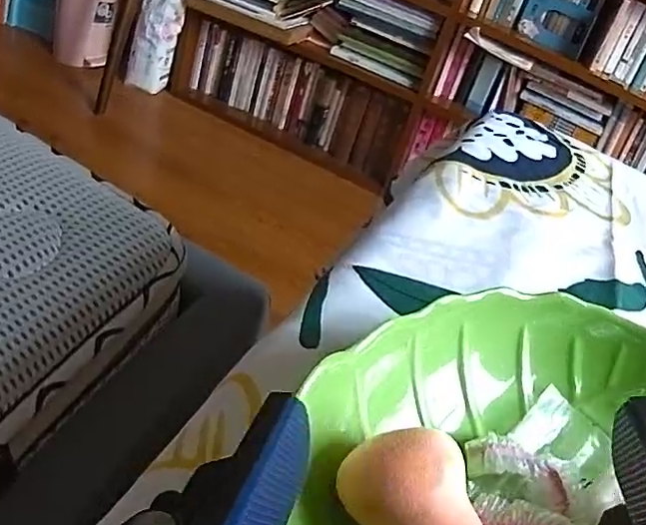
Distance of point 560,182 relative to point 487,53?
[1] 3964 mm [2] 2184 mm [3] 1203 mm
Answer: [3]
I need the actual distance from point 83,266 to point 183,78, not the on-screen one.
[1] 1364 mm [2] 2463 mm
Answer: [1]
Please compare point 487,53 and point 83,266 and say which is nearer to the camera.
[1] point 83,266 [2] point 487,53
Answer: [1]
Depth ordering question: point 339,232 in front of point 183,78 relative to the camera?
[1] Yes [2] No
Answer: [1]
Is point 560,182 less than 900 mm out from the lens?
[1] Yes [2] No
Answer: [1]
